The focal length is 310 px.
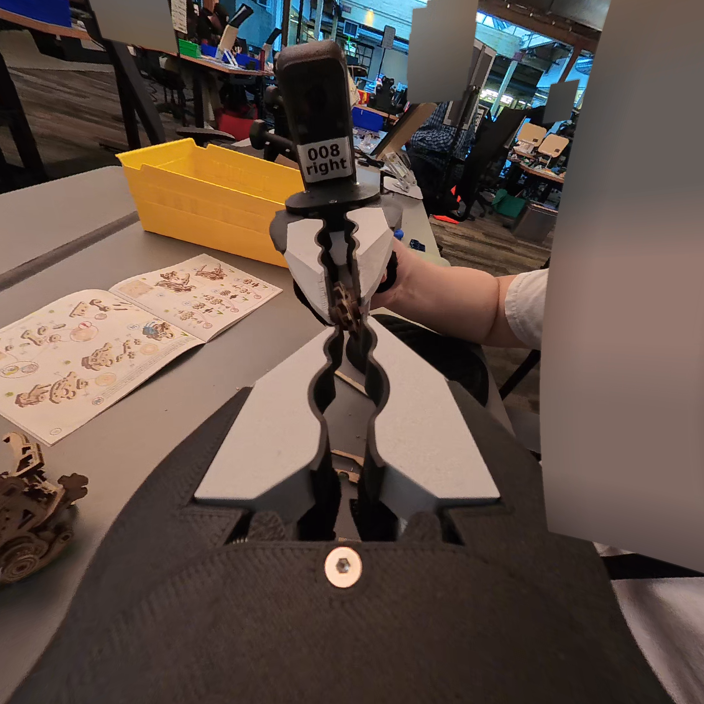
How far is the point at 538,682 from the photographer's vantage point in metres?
0.039

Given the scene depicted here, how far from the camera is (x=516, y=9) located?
476.1cm

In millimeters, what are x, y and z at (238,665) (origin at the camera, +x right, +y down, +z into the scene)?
(-15, 41, 41)

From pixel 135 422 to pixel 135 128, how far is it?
3334 mm

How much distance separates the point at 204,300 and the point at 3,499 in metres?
0.273

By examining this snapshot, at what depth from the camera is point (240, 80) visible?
3730mm

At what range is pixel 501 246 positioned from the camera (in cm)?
340.2

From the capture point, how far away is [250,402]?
89mm

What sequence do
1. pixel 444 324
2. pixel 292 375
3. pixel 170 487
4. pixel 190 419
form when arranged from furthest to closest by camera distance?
pixel 444 324 > pixel 190 419 > pixel 292 375 > pixel 170 487

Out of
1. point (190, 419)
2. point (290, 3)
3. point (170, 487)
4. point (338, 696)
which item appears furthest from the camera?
point (290, 3)

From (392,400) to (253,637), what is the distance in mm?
59

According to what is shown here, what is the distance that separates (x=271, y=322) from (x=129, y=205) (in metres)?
0.382

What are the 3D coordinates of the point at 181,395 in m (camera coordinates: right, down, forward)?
(-0.158, 0.040, 0.286)

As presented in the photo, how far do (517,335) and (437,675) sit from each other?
425 mm

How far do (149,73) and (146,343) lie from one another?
15.191 feet

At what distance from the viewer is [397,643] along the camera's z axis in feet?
0.139

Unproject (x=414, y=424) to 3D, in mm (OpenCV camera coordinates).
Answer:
(16, 19, 81)

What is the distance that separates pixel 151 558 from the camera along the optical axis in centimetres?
5.5

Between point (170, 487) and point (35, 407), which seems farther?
point (35, 407)

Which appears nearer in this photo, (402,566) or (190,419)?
(402,566)

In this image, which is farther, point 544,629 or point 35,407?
point 35,407

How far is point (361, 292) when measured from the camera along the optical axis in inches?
5.74

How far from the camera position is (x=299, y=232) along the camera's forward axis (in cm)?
20.0
